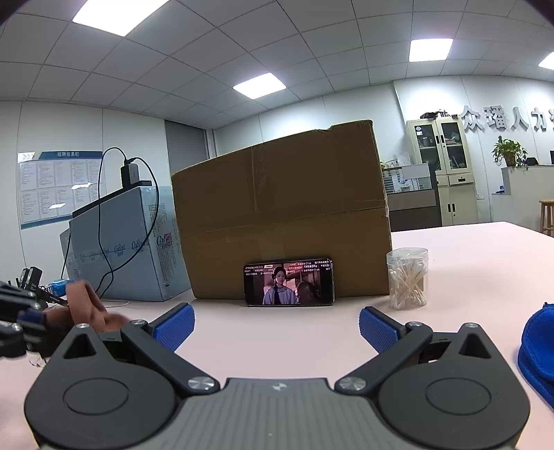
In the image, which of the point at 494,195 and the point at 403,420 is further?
the point at 494,195

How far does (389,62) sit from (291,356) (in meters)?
3.699

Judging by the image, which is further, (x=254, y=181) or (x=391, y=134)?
(x=391, y=134)

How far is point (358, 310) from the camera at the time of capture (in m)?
0.357

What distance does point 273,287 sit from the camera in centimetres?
43.5

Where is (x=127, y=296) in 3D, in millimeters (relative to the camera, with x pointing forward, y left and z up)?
(607, 407, -138)

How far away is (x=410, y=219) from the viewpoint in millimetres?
1848

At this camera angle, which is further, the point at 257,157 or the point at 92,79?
the point at 92,79

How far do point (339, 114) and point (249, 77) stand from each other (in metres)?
1.566

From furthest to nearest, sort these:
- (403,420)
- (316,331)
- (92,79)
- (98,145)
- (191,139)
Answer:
(191,139) > (98,145) > (92,79) > (316,331) > (403,420)

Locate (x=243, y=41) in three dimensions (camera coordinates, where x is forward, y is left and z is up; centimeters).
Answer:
(196.0, 34.2, 201.7)

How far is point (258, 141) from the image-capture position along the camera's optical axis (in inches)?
166.36

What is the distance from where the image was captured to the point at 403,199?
1885mm

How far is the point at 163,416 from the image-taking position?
0.132ft

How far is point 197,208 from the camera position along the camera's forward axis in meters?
0.493

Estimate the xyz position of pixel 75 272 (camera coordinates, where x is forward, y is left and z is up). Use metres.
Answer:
(0.882, 0.895, -0.119)

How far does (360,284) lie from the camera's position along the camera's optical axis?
400 mm

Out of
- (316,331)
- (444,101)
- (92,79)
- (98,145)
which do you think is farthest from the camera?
(444,101)

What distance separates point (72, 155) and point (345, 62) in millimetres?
3427

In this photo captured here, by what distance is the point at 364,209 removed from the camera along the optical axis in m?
0.374

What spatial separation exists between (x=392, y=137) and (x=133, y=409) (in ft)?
13.472

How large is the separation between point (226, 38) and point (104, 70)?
49.76 inches

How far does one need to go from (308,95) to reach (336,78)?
65.4 centimetres
